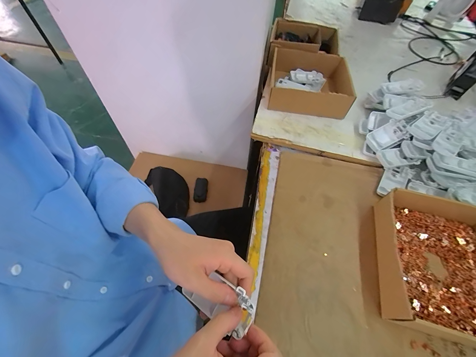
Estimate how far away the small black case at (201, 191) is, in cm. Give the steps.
Endpoints: (202, 177), (199, 202)
Actual size: about 10.8 cm
Size in pixels = sqrt((202 - 199)^2 + (202 - 177)^2) = 25 px
Focal length: about 220 px
Depth = focal length * actual size / size in pixels = 220 * 10.8 / 25 = 95.0 cm
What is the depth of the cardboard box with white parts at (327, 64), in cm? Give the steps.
Endpoints: (266, 82), (355, 94)
Actual size: about 25.4 cm
Size in pixels = sqrt((355 - 266)^2 + (94 - 82)^2) = 90 px
Depth = focal length * actual size / size in pixels = 220 * 25.4 / 90 = 62.1 cm
